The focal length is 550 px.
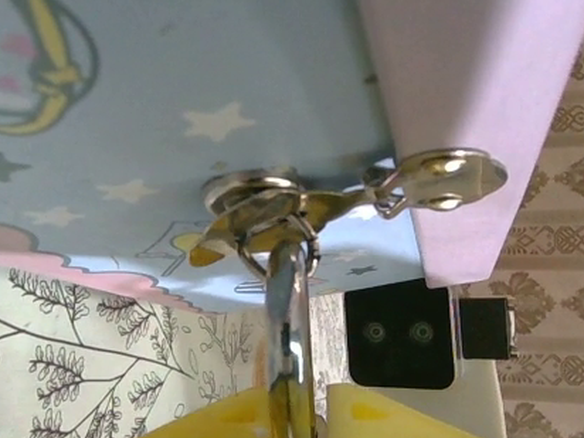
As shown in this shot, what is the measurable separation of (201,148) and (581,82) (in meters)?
0.68

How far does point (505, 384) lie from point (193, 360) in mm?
507

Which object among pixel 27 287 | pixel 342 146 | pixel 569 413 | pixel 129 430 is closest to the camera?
pixel 342 146

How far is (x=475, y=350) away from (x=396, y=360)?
2.8 cm

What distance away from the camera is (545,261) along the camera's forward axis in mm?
615

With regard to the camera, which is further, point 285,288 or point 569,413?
point 569,413

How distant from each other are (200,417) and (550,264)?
2.013ft

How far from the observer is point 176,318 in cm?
18.2

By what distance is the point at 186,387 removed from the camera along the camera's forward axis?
0.618 feet

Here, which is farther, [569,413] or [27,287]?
[569,413]

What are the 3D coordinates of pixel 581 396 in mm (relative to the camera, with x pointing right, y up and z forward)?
(308, -188, 582)

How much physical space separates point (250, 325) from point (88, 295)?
11.7 cm

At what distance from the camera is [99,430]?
0.467 feet

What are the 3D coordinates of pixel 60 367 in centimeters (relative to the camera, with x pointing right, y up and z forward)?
(-5.4, -3.5, 12.9)

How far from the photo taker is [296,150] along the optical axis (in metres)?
0.07

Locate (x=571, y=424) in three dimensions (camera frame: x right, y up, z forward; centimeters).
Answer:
(29.6, -21.7, 58.0)

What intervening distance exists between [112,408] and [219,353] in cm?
7.0

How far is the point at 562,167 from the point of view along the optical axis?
627mm

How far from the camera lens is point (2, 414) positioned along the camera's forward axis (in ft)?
0.37

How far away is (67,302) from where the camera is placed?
0.13m

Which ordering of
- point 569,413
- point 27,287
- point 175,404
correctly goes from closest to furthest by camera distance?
point 27,287 → point 175,404 → point 569,413

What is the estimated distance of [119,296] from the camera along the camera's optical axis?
6.00 inches
